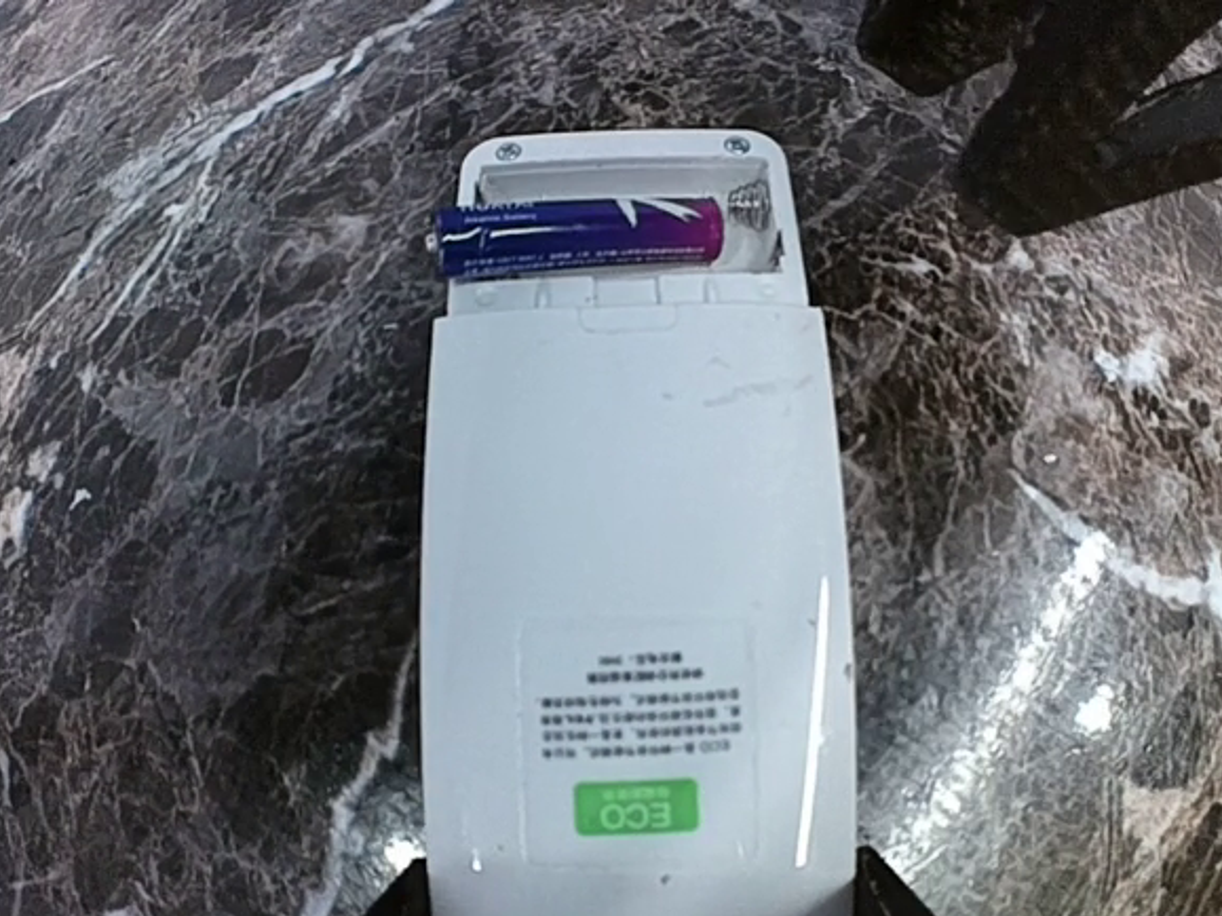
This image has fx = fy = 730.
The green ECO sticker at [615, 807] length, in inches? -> 0.6 in.
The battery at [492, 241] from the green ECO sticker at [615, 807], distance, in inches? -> 3.0 in.
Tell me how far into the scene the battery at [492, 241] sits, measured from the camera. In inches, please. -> 3.7 in.
